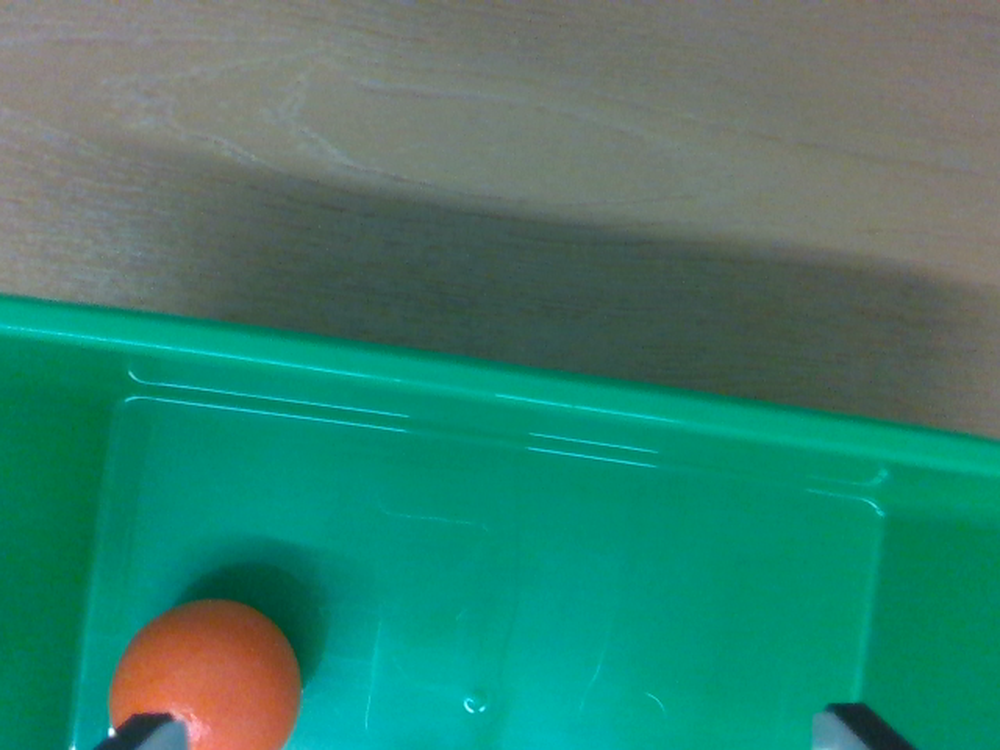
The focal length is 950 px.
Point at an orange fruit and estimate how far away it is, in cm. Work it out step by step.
Location: (213, 664)
Opposite edges: (114, 675), (299, 675)
Size in pixels = 299 − 114 = 185 px
Actual size ≈ 6.9 cm
Distance = focal length × actual size / size in pixels = 950 × 6.9 / 185 = 35.4 cm
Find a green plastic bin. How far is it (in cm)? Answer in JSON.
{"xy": [508, 558], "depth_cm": 43.0}
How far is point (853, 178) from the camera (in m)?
0.437
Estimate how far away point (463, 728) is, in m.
0.431
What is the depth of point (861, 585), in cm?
43.9
